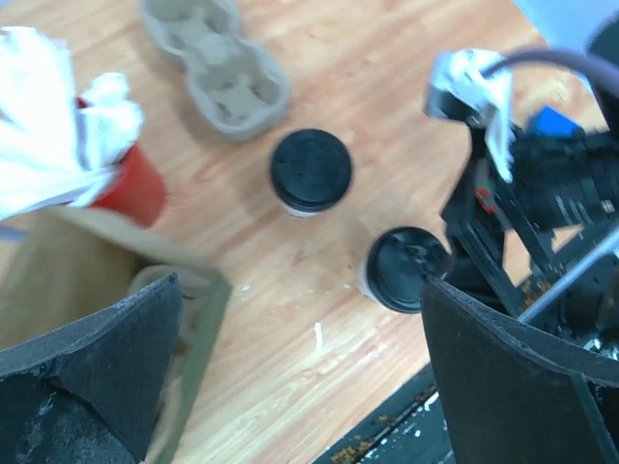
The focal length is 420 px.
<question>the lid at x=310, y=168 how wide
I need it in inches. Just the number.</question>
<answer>3.3</answer>
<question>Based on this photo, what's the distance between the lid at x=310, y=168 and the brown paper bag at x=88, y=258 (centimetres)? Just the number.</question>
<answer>22.1</answer>
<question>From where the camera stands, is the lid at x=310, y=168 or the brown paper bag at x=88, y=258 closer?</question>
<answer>brown paper bag</answer>
